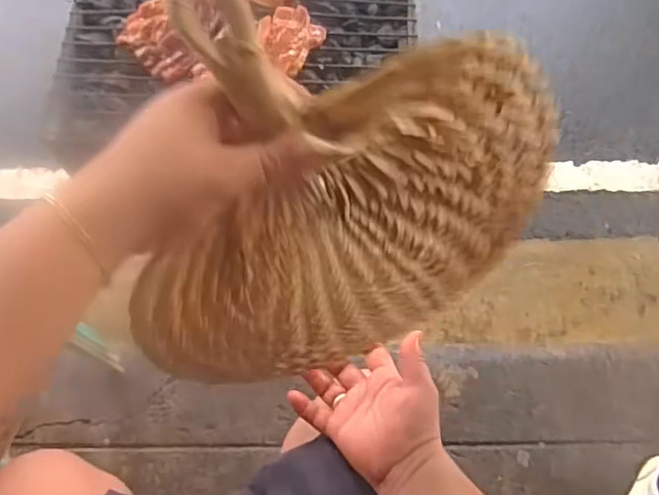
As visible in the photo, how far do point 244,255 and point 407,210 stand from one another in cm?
11.9

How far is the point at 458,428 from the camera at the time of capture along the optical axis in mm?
1127

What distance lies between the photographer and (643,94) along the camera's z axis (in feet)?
5.653

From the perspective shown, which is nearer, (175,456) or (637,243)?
(175,456)

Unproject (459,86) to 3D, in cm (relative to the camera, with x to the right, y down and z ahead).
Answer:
(7.9, -9.9, 35.3)

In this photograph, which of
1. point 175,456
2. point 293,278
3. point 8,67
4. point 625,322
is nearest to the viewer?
point 293,278

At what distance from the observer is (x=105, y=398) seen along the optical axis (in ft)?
3.774

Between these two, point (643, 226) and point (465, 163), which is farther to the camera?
point (643, 226)

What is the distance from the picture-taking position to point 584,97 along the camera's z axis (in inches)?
66.76

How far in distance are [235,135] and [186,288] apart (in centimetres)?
10.6

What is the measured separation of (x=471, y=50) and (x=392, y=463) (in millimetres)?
354

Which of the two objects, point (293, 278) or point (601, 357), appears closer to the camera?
point (293, 278)

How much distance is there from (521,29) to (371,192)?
1.707 m

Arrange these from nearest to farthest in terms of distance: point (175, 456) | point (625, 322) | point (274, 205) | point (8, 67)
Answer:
1. point (274, 205)
2. point (175, 456)
3. point (625, 322)
4. point (8, 67)

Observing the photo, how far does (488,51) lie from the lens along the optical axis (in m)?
0.342

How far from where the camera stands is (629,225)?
5.069 ft

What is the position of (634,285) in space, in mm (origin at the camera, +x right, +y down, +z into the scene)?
(763, 95, 1456)

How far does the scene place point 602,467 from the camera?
3.549 ft

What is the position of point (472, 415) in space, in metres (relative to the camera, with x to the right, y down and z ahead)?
(0.282, 0.331, 1.140)

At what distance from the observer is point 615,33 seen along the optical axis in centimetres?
183.0

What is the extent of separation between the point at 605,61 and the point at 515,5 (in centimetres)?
33.9

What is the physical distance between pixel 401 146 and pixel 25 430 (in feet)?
3.594

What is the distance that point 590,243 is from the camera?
4.960ft
